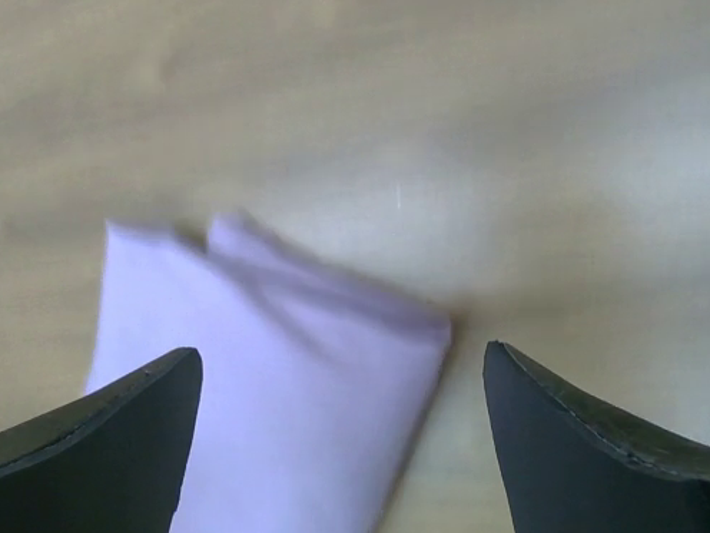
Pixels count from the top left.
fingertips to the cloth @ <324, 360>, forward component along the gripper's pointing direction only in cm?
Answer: 7.5 cm
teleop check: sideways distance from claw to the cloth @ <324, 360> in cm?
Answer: 1.3 cm left
